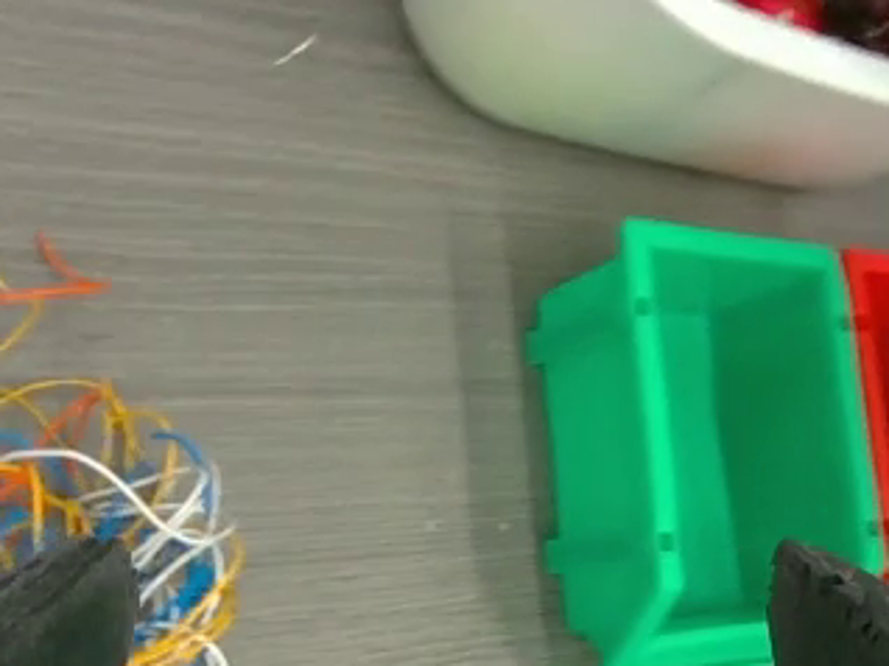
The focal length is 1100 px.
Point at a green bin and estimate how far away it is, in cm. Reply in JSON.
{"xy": [697, 359], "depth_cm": 53.0}
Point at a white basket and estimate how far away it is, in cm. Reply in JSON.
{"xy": [546, 12], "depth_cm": 40.2}
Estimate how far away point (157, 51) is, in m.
0.42
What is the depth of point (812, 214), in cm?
59.4
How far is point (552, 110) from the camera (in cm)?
46.7
